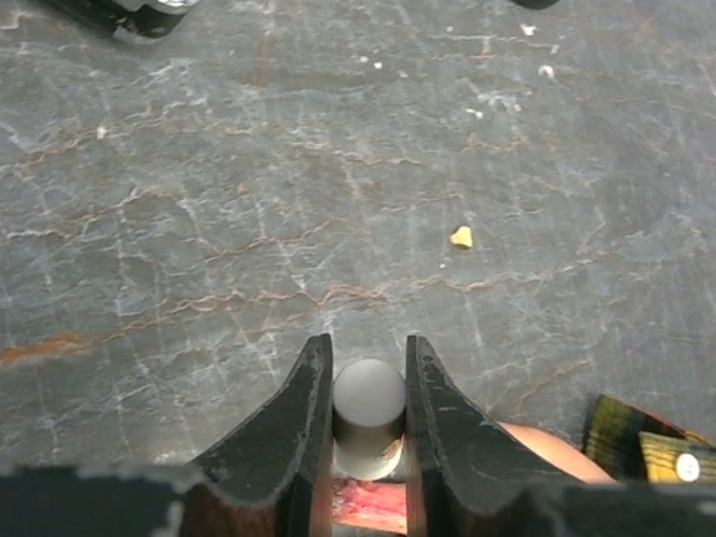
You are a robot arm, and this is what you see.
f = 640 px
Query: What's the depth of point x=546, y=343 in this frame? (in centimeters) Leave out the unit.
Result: 30.1
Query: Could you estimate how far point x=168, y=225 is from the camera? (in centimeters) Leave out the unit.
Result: 20.2
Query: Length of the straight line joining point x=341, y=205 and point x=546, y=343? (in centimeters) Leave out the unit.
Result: 12.7
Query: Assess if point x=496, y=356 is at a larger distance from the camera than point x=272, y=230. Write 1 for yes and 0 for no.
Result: 1
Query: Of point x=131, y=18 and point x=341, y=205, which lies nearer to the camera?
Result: point x=131, y=18
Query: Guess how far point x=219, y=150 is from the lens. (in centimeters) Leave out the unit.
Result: 21.8
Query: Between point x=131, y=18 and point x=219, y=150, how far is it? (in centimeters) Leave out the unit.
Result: 5.0
